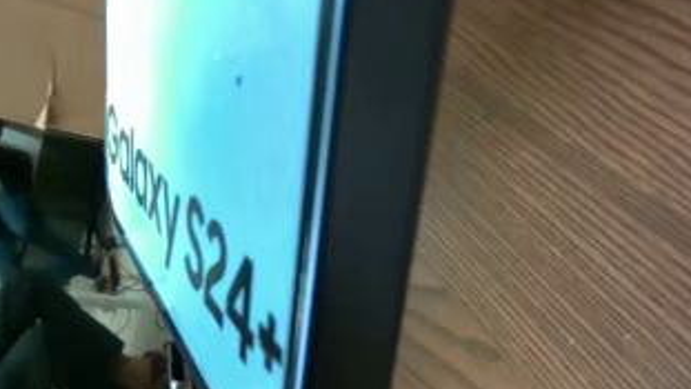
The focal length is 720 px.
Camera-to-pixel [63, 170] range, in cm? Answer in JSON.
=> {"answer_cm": 356.2}
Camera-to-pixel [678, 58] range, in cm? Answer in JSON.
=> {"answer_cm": 30.0}
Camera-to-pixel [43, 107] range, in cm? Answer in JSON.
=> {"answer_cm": 84.8}
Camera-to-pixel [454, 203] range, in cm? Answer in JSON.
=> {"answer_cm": 38.5}
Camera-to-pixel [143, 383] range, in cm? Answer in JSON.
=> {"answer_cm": 204.9}
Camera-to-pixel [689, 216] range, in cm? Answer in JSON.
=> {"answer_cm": 28.3}
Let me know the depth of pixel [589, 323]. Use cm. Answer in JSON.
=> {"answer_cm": 30.5}
